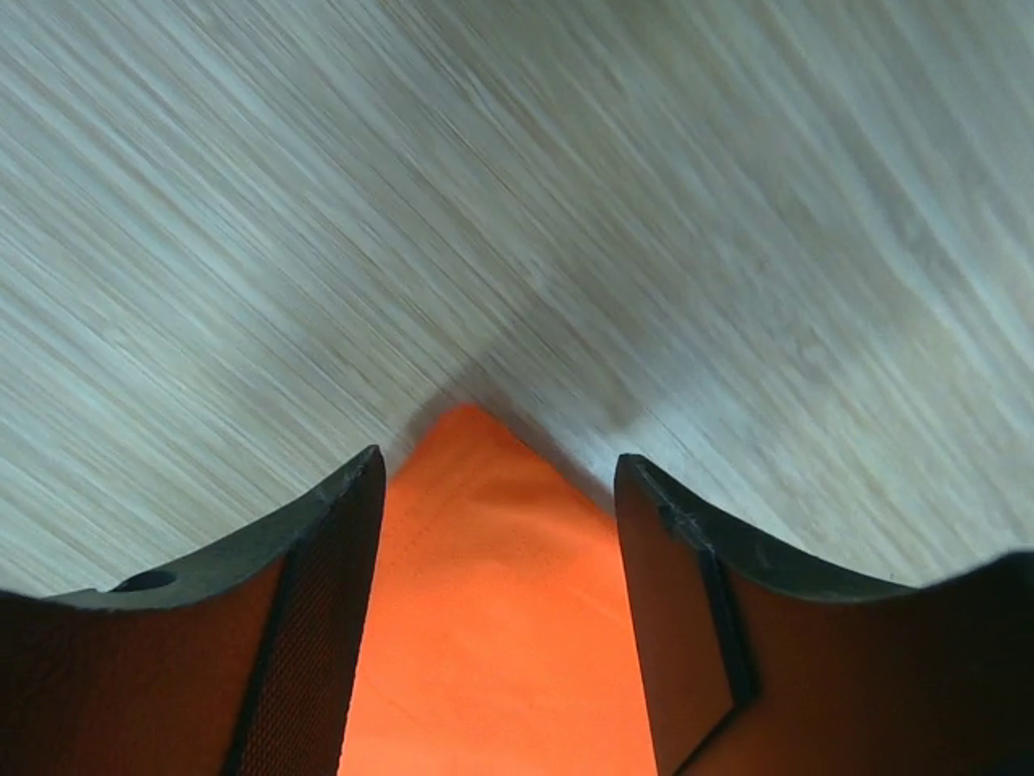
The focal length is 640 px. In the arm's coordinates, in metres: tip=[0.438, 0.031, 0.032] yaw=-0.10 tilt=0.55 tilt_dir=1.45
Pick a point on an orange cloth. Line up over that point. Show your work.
Orange cloth: pixel (501, 666)
Going straight down, the gripper lands at: (504, 443)
Offset right in the picture ≈ 0.000 m
Offset up in the picture ≈ -0.075 m
Picture right, in the arm's axes = (cos(yaw), sin(yaw)) = (cos(-0.10), sin(-0.10)) = (0.995, -0.100)
Picture up, in the arm's axes = (-sin(yaw), cos(yaw)) = (0.100, 0.995)
Move = offset right * picture right + offset up * picture up = 0.000 * (0.995, -0.100) + (-0.075) * (0.100, 0.995) = (-0.007, -0.075) m
Target = tip + move = (0.438, 0.031) + (-0.007, -0.075) = (0.431, -0.044) m
Length of the move = sqrt((-0.007)^2 + (-0.075)^2) = 0.075 m
Lined up before moving (within 0.02 m)? 0.075 >= 0.02, so no
